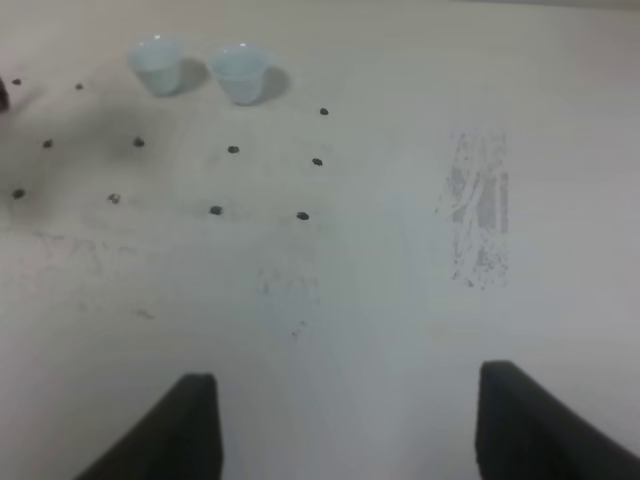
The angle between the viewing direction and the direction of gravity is 40 deg.
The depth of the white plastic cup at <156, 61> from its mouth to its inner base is 3.6 cm.
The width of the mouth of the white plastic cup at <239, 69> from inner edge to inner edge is 4.7 cm.
